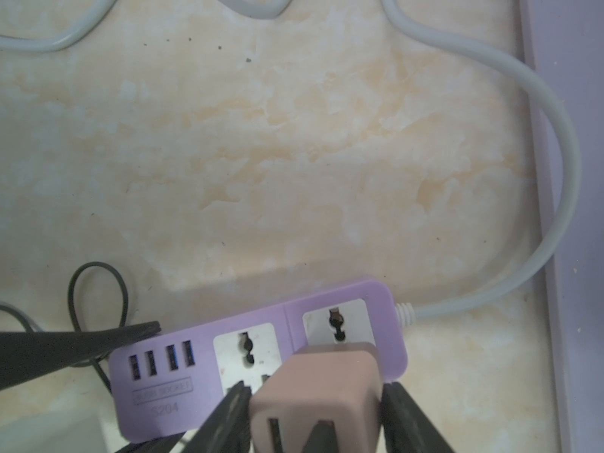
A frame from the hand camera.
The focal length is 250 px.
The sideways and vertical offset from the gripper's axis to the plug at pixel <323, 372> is 0.2 cm right and 0.8 cm up.
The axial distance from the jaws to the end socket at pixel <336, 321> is 2.9 cm.
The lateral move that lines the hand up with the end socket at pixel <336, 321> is 0.9 cm right.
